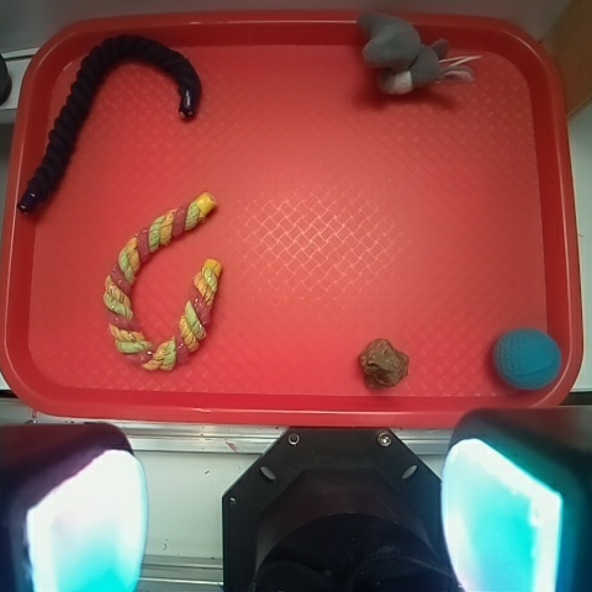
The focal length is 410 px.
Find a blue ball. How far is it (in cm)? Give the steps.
Location: (526, 358)
Opposite edges: (492, 359), (561, 359)
Size in pixels = 561 - 492 = 69 px
True size: about 4.3 cm
Distance = focal length * true size / size in pixels = 410 * 4.3 / 69 = 25.6 cm
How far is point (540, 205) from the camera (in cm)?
29.1
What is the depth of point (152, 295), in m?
0.298
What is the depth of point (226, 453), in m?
0.287
